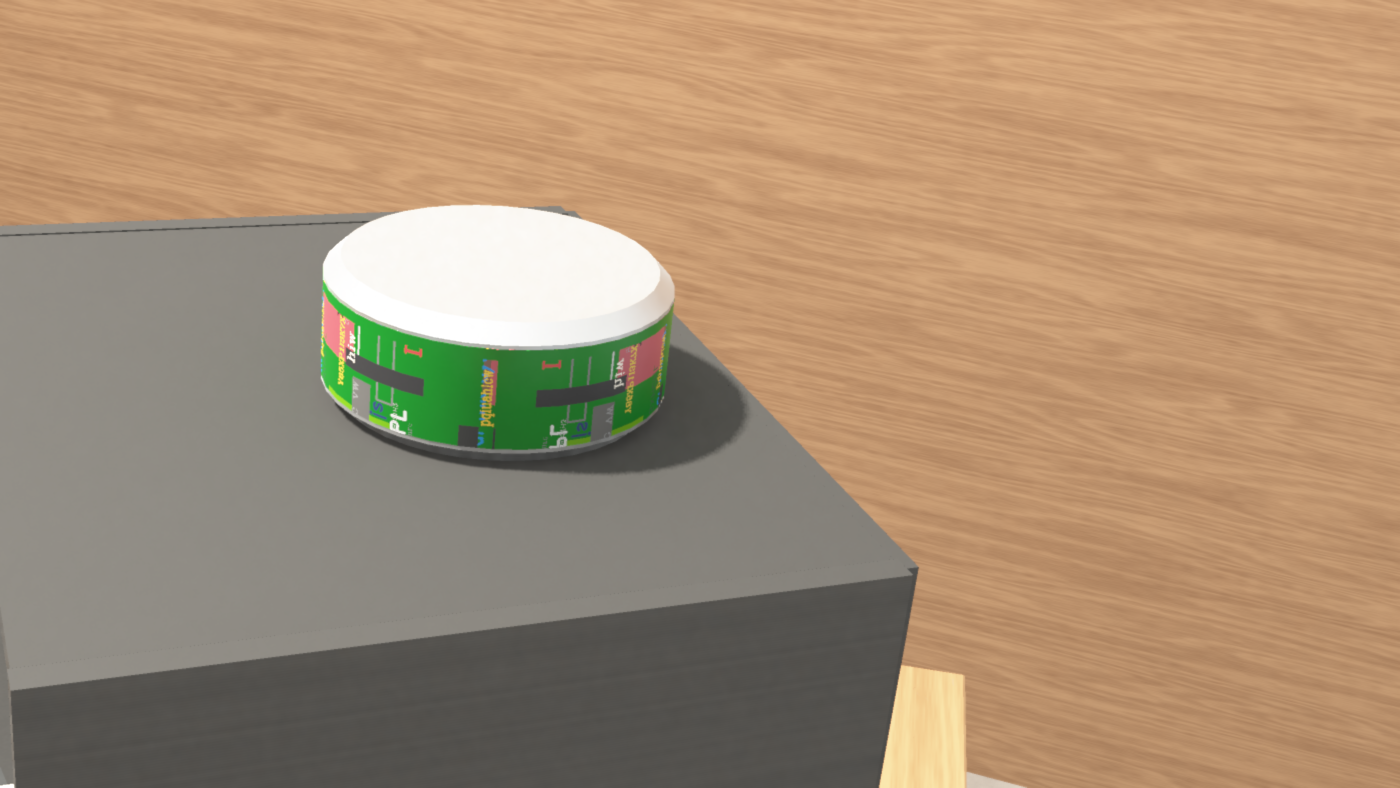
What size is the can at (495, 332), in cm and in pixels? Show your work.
Actual span ≈ 8.2 cm
Edge pixels: (322, 324), (669, 342)
Span in the image = √((669 - 322)² + (342 - 324)²) = 347 px
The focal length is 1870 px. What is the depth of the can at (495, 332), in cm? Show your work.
Distance from the camera = focal length × actual span / span in the image = 1870 × 8.2 / 347 = 44.2 cm
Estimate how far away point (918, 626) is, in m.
2.554
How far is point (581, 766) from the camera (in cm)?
39.1
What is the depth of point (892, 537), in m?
2.514
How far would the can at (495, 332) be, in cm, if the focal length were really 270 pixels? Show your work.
Distance from the camera = focal length × actual span / span in the image = 270 × 8.2 / 347 = 6.4 cm
